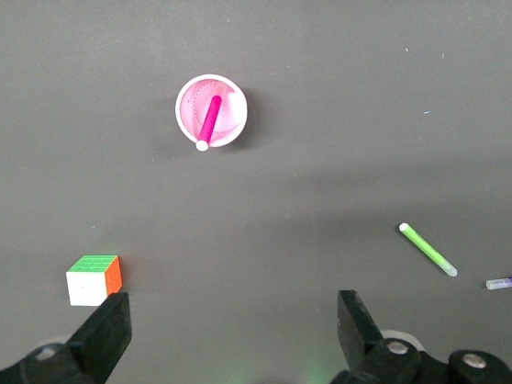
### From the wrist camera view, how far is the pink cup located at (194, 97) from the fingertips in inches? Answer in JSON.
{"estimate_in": 15.4}

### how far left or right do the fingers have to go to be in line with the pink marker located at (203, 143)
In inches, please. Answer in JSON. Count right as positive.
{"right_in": -2.3}

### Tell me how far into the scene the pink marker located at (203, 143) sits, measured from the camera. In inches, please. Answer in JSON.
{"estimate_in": 17.4}

